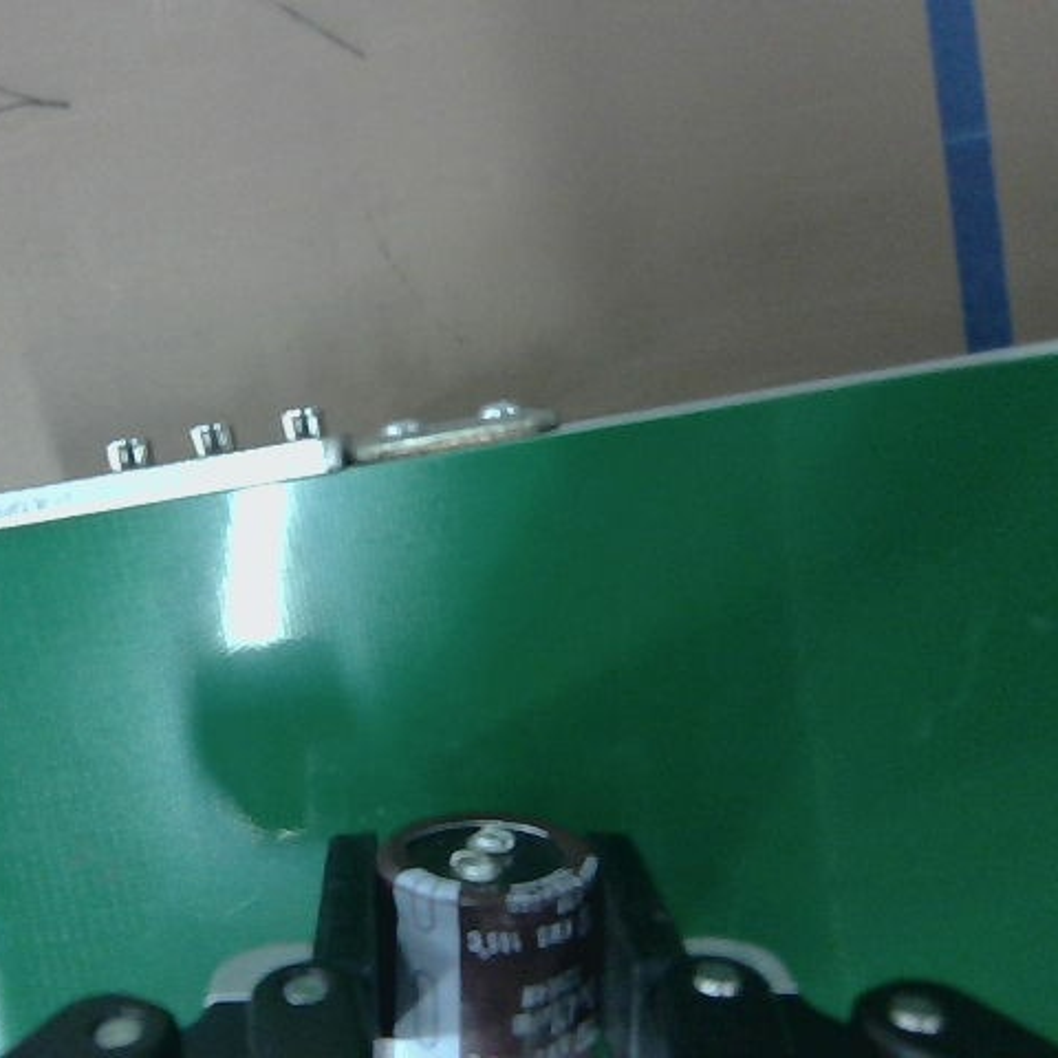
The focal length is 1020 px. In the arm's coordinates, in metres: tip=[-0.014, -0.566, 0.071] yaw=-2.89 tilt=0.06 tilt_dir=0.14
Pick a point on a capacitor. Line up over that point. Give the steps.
Capacitor: at (486, 922)
Where the gripper would land: (477, 898)
Gap right in the picture ≈ 0.001 m
Gap up in the picture ≈ 0.010 m (measured in the arm's xy plane; from this camera angle, the point appears below the landing spot)
Picture right, in the arm's axes = (cos(yaw), sin(yaw)) = (cos(-2.89), sin(-2.89)) = (-0.969, -0.249)
Picture up, in the arm's axes = (-sin(yaw), cos(yaw)) = (0.249, -0.969)
Move = gap right × picture right + gap up × picture up = 0.001 × (-0.969, -0.249) + 0.010 × (0.249, -0.969) = (0.002, -0.010) m
Goal = tip + move = (-0.014, -0.566) + (0.002, -0.010) = (-0.012, -0.576) m
Length of the move = √(0.002² + (-0.010)²) = 0.010 m
Already lined up (within 0.02 m)? 0.010 < 0.02, so yes
